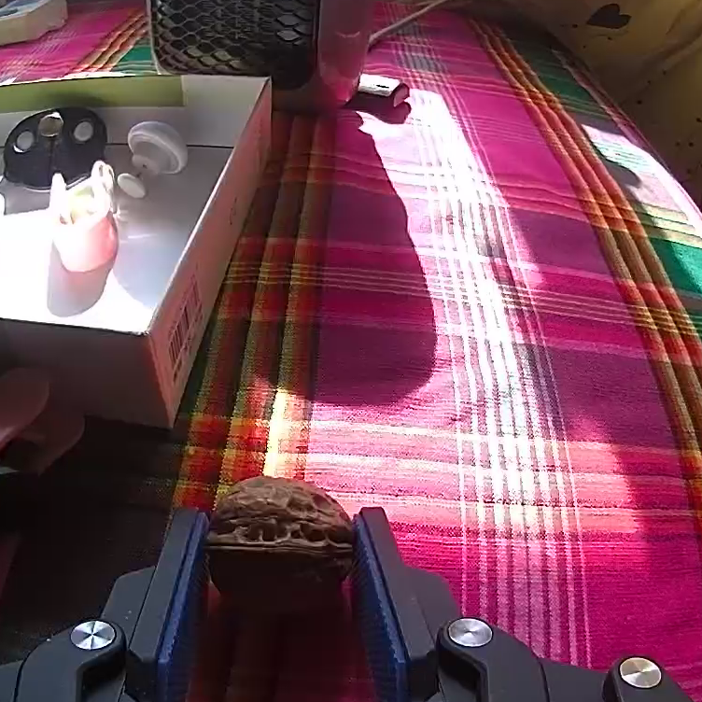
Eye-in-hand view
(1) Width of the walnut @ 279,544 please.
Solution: About 0.029 m across.
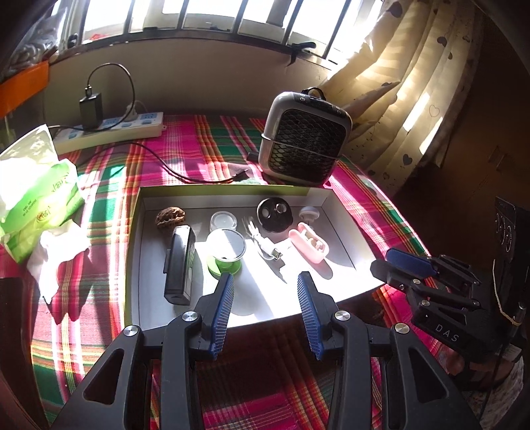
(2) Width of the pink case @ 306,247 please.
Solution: About 0.027 m across.
